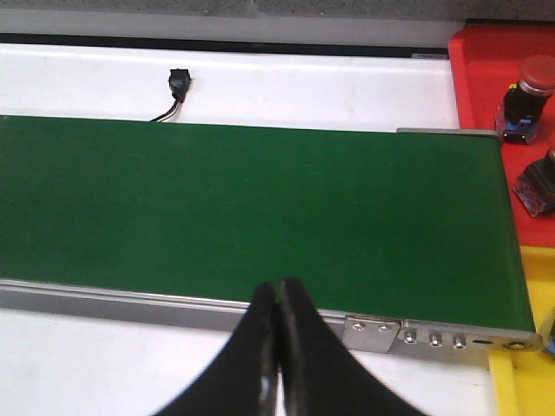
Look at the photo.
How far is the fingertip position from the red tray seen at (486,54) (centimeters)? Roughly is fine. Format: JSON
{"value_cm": 45}
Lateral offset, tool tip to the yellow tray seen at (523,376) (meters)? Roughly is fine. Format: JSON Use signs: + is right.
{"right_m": 0.17}
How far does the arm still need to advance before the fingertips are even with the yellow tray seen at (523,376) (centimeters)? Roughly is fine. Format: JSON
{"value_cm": 14}
